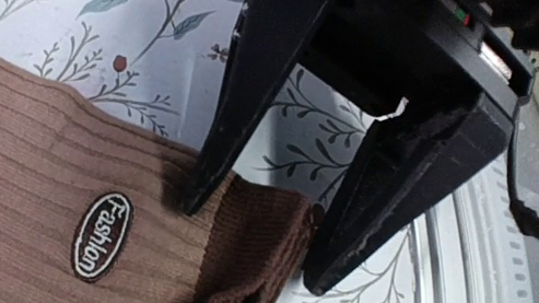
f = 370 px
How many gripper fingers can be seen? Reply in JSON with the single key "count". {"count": 2}
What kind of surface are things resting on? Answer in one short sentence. They are on a light surface printed with leafy sprigs and plants.
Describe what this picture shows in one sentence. A black two-fingered gripper is positioned over the darker edge of a brown ribbed fabric item with an oval "Fashion" patch, on a light surface with a plant pattern.
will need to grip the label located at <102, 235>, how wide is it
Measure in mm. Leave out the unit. 14
